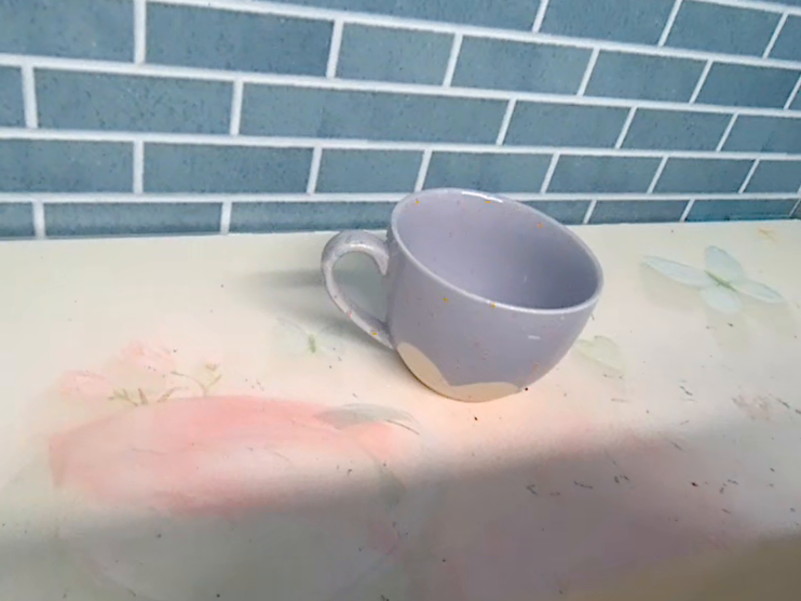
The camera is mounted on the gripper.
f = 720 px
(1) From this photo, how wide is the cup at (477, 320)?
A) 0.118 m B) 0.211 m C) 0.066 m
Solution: A
